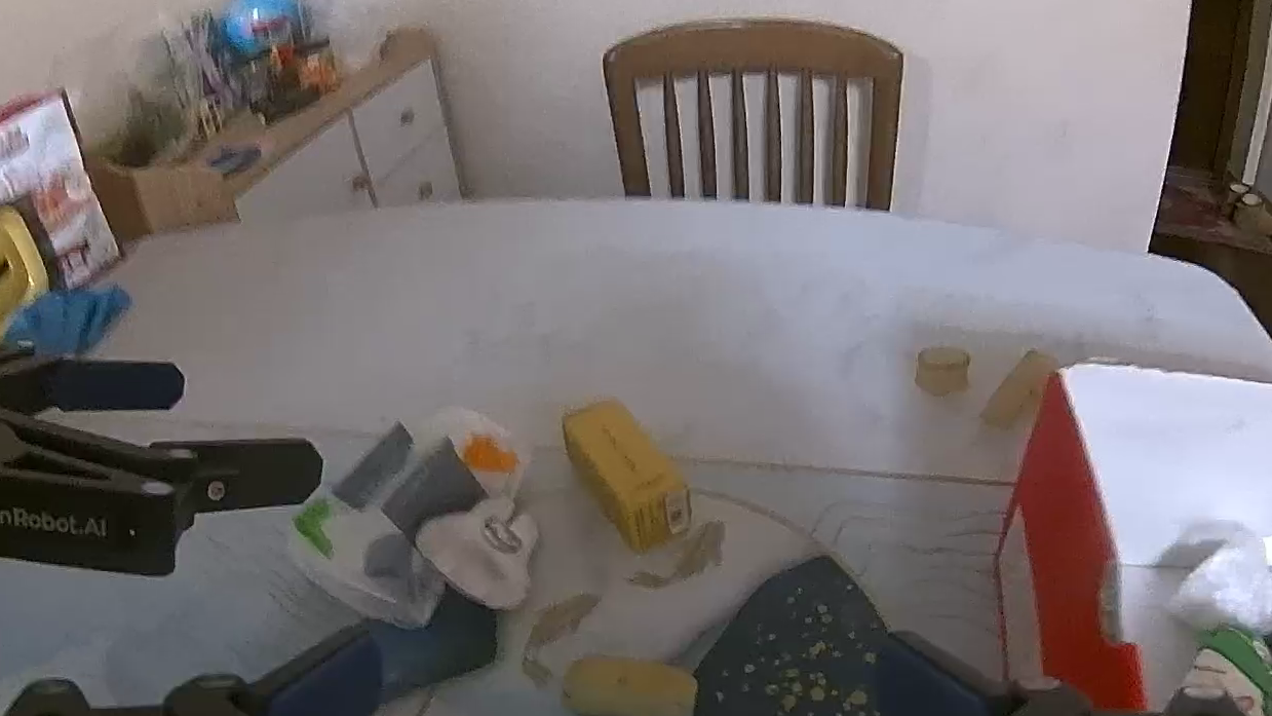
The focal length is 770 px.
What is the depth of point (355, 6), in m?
1.133
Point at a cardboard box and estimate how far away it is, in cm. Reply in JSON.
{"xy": [1131, 455], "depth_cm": 26.5}
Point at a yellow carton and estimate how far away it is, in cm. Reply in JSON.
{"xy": [636, 483], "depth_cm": 34.3}
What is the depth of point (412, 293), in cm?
56.0
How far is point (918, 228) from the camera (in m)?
0.548
